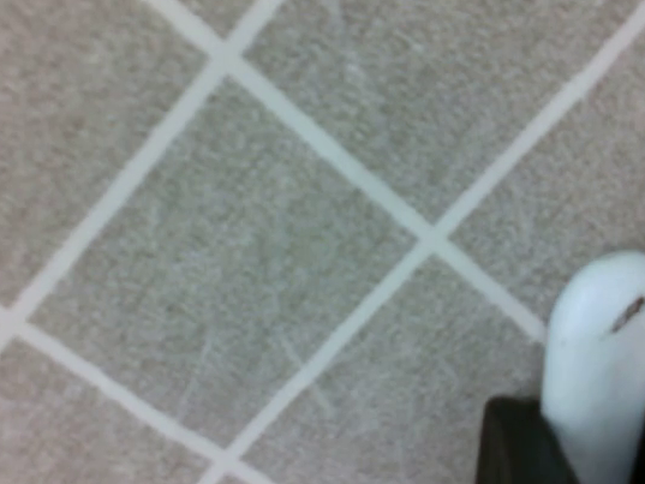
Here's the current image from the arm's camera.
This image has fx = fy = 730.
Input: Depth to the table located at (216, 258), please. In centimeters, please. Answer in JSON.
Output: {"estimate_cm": 10.3}
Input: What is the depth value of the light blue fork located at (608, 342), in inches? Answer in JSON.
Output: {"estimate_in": 4.2}
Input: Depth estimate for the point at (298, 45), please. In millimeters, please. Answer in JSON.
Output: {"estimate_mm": 95}
